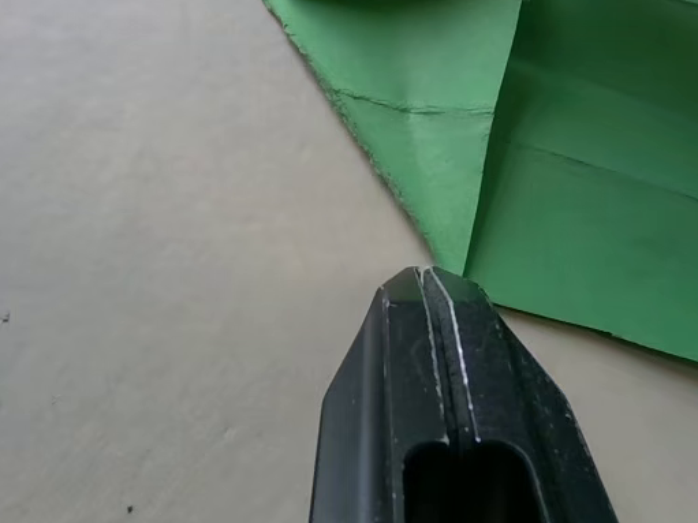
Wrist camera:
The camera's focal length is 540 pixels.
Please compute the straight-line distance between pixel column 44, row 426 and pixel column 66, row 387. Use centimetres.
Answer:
0.7
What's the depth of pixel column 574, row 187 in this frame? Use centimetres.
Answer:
11.7
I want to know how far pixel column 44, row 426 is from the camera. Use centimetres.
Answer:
8.7
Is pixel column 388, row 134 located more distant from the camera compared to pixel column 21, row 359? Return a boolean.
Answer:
True
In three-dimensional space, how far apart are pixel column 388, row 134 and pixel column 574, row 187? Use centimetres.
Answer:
4.3
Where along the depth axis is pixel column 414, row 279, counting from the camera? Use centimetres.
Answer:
9.2
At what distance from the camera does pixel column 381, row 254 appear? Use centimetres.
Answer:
10.5
